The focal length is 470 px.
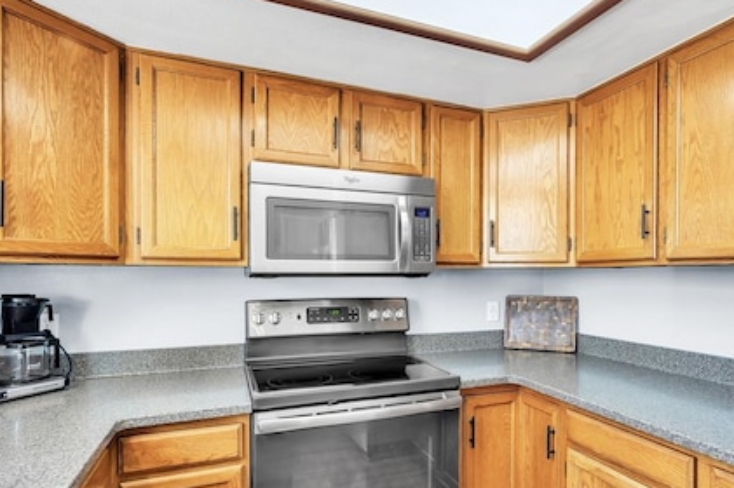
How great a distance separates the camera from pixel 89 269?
7.08 feet

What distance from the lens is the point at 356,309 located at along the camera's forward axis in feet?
7.72

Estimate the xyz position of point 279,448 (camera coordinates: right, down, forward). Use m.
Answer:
(-0.29, 0.72, 1.66)

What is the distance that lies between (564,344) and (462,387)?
0.88 metres

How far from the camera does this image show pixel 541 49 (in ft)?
5.57

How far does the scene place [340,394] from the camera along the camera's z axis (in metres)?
1.71

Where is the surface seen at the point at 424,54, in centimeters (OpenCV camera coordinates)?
(23, -70, 180)

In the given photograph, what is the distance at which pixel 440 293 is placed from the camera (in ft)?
8.41

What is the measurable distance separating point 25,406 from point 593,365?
2.23 metres

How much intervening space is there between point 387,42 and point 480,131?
0.83 meters

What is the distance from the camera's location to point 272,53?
6.25 ft

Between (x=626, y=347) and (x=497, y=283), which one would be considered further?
(x=497, y=283)

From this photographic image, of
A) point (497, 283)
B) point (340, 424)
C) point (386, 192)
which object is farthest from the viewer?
point (497, 283)

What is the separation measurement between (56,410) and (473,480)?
1536 millimetres

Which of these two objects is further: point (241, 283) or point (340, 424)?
point (241, 283)

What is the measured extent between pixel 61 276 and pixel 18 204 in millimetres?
555

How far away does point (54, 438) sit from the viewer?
137cm

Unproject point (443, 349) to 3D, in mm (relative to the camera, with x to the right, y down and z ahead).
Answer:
(434, 582, 2520)

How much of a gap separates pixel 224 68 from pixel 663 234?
1845 mm

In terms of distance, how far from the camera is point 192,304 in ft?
7.38

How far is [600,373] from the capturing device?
1923 millimetres

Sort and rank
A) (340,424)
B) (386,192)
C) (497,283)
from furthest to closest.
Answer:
(497,283), (386,192), (340,424)

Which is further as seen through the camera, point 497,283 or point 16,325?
point 497,283
